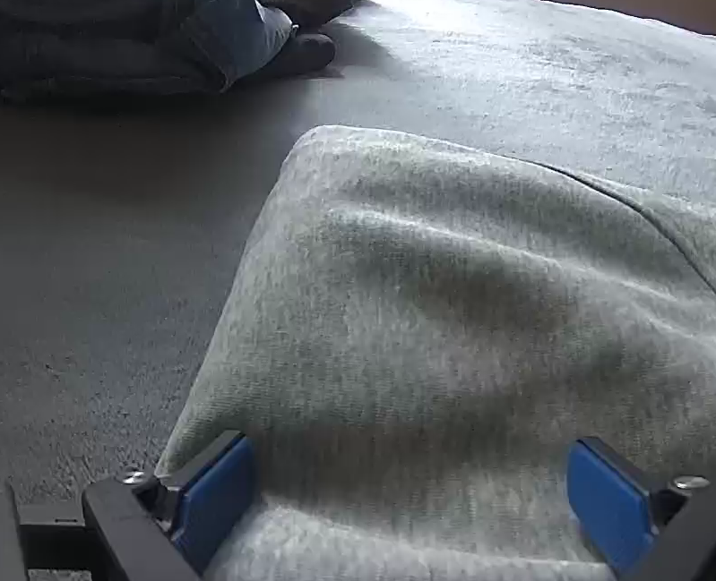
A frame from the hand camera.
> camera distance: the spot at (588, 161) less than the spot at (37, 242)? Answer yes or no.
no
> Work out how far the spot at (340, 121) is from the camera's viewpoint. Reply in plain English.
0.389 metres, roughly.
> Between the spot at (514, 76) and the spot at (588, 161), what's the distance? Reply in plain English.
That's roughly 0.151 metres.
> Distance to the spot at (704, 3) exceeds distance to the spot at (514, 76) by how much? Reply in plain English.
Close to 0.965 metres.
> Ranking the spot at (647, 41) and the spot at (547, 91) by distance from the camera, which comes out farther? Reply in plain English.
The spot at (647, 41) is the farther one.
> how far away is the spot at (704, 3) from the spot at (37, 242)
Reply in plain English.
Just about 1.746 metres.
